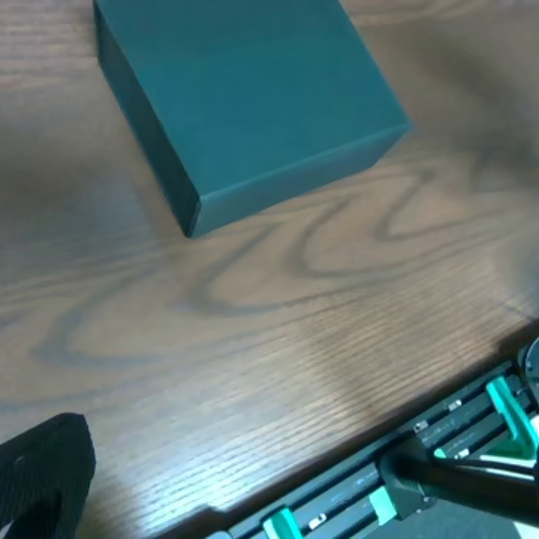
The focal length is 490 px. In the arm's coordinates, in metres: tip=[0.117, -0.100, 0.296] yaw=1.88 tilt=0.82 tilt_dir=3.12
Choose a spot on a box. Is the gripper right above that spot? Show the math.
Box: pixel (265, 114)
Going straight down, the gripper lands at: (171, 426)
Error right in the picture ≈ 0.041 m
Error up in the picture ≈ 0.231 m
Picture right, in the arm's axes = (cos(yaw), sin(yaw)) = (cos(1.88), sin(1.88)) = (-0.304, 0.953)
Picture up, in the arm's axes = (-sin(yaw), cos(yaw)) = (-0.953, -0.304)
Move = error right × picture right + error up × picture up = 0.041 × (-0.304, 0.953) + 0.231 × (-0.953, -0.304) = (-0.233, -0.031) m
New position = tip + move = (0.117, -0.100) + (-0.233, -0.031) = (-0.116, -0.131) m
Distance to move = √((-0.233)² + (-0.031)²) = 0.235 m
Lined up (within 0.02 m)? 0.235 ≥ 0.02, so no
